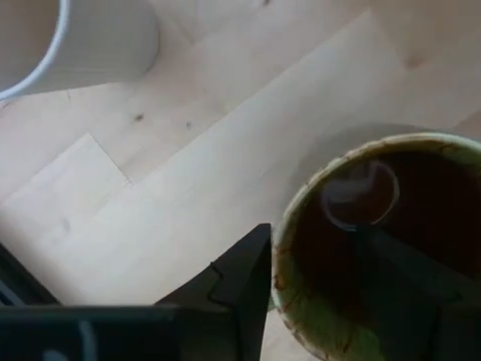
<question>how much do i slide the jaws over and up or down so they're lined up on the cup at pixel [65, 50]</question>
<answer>8.7 cm to the left, 6.1 cm up</answer>
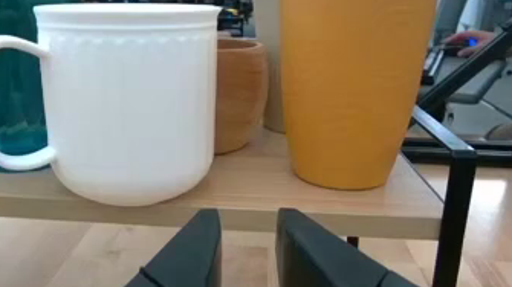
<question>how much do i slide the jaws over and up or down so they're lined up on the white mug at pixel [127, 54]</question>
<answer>4.1 cm to the left, 2.3 cm up</answer>
